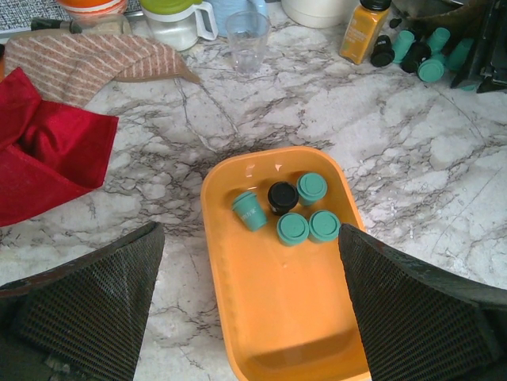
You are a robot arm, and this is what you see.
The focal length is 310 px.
To be in line with the amber bottle at pixel (x=368, y=19), the fingertips should slide 172 mm right.
In the pointing direction, the distance still to close between the jaws and the amber bottle at pixel (x=368, y=19) is 388 mm.
